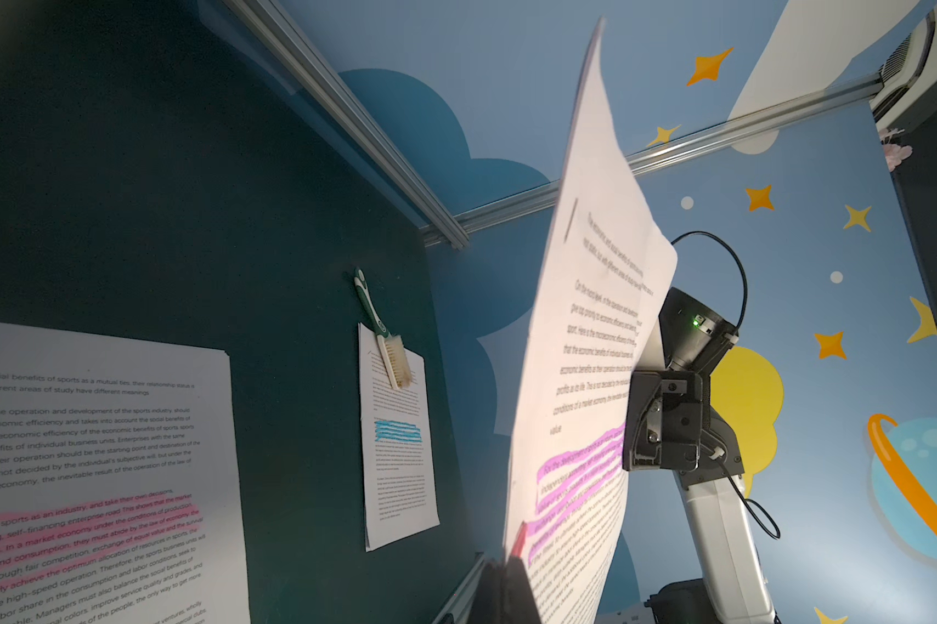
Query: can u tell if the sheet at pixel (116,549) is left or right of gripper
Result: Left
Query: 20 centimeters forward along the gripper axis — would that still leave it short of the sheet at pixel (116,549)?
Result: No
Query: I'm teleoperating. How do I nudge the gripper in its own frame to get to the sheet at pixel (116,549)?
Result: Left by 25.4 centimeters, down by 12.4 centimeters and forward by 10.0 centimeters
